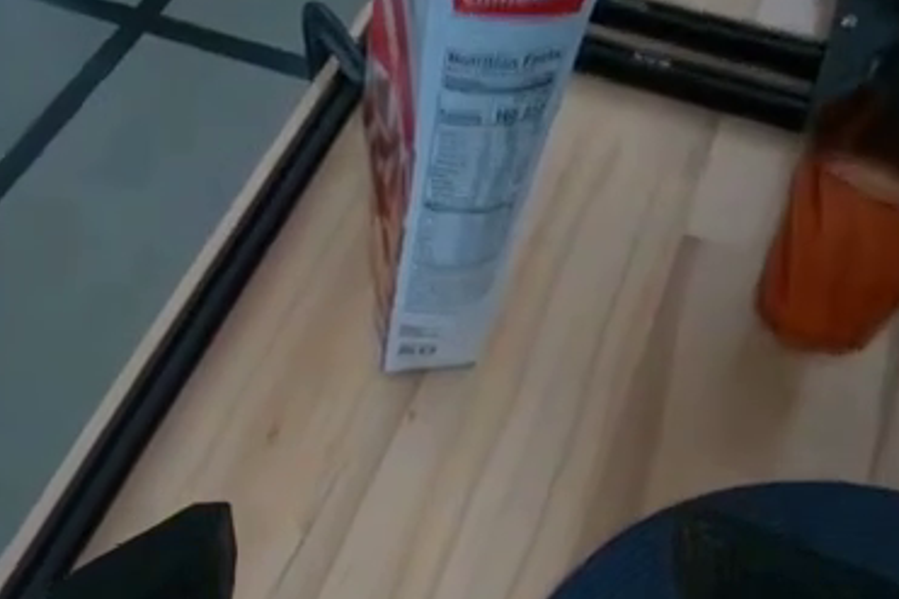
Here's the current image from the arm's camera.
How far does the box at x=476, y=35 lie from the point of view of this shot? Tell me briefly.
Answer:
Depth: 25.5 cm.
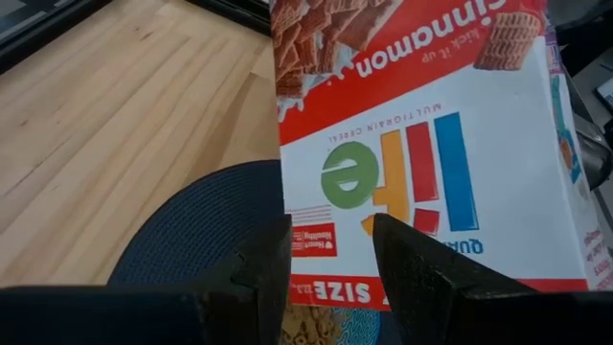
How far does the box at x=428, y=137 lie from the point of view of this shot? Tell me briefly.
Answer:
Depth: 19.0 cm.
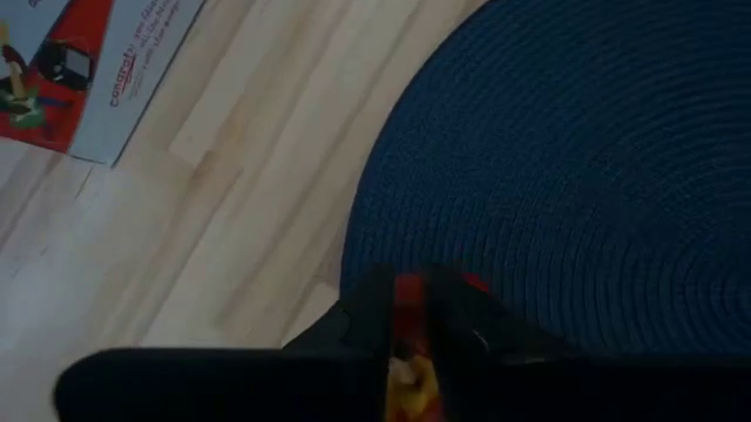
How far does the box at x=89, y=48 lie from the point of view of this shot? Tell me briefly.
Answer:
Depth: 18.3 cm.
